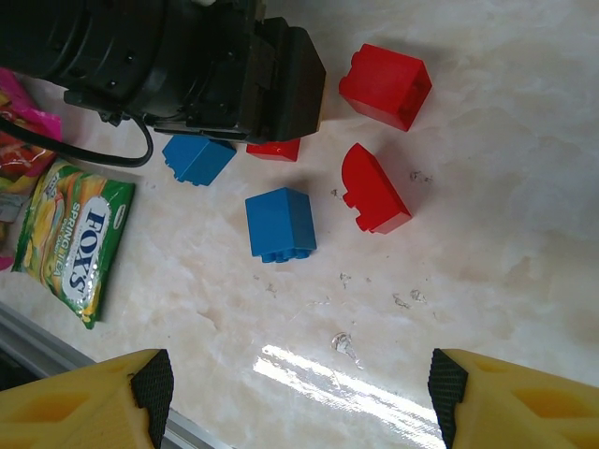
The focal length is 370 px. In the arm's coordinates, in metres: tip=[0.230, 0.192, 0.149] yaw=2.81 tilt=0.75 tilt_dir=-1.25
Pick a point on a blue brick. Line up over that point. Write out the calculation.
Blue brick: at (279, 214)
Spot straight below the gripper: (418, 314)
Offset right in the image: about -0.074 m
Offset up in the image: about 0.060 m
Image right, in the arm's axes = (cos(yaw), sin(yaw)) = (cos(2.81), sin(2.81)) = (-0.946, 0.326)
Image up, in the arm's axes = (-sin(yaw), cos(yaw)) = (-0.326, -0.946)
Move = offset right * image right + offset up * image up = -0.074 * (-0.946, 0.326) + 0.060 * (-0.326, -0.946) = (0.050, -0.081) m
Target = tip + move = (0.230, 0.192) + (0.050, -0.081) = (0.280, 0.111) m
Length of the move = sqrt(0.050^2 + (-0.081)^2) = 0.095 m
Lined up before moving (within 0.02 m)? 0.095 >= 0.02, so no
